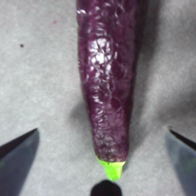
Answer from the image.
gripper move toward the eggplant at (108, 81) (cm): 0.3 to the right, 4.2 up and 1.2 back
